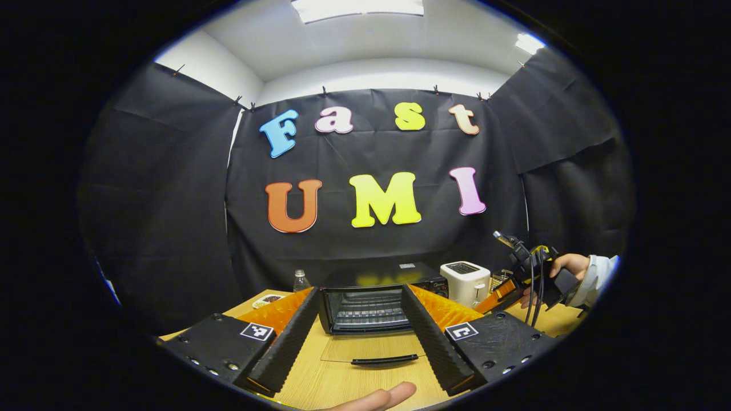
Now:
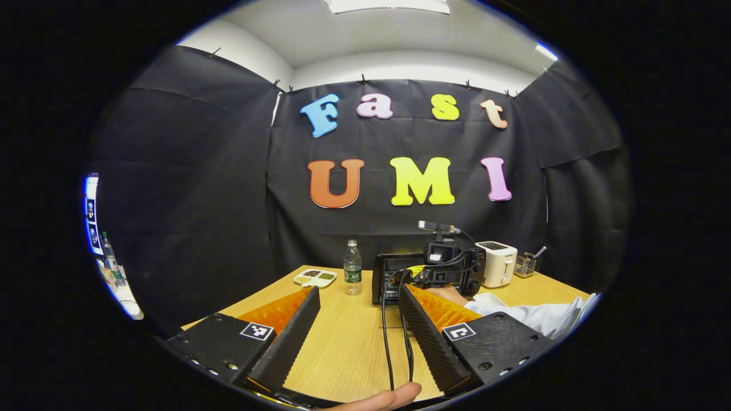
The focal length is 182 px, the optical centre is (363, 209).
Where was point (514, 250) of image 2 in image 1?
[486, 272]
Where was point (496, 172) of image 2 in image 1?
[467, 183]
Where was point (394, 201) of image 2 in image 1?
[354, 223]
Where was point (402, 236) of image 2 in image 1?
[365, 259]
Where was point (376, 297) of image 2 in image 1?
[328, 328]
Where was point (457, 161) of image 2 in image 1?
[423, 175]
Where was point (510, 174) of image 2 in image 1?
[483, 184]
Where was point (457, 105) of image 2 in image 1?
[423, 113]
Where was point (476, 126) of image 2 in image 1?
[444, 134]
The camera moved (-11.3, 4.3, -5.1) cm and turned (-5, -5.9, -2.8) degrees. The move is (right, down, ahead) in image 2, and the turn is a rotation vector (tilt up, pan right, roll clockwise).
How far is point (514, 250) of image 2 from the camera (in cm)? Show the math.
In image 1: (486, 272)
Lens distortion: too large to triangulate
Estimated depth ≈ 43.6 cm
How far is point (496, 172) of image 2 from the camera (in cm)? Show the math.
In image 1: (467, 183)
Lens distortion: too large to triangulate
Estimated depth ≈ 79.9 cm
